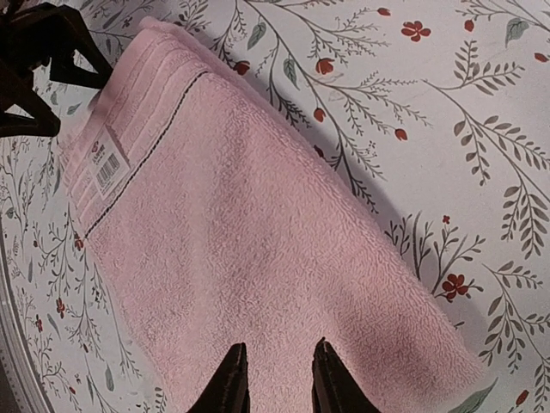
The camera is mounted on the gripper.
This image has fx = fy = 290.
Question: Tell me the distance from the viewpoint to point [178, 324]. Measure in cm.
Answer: It's roughly 14.7 cm from the lens.

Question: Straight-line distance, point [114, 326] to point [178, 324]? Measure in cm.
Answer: Just about 7.8 cm.

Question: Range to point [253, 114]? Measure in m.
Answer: Depth: 0.135 m.

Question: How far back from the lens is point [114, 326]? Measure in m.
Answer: Depth: 0.182 m.

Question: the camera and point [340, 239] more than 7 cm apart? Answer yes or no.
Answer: yes

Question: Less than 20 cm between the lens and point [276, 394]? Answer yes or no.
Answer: yes

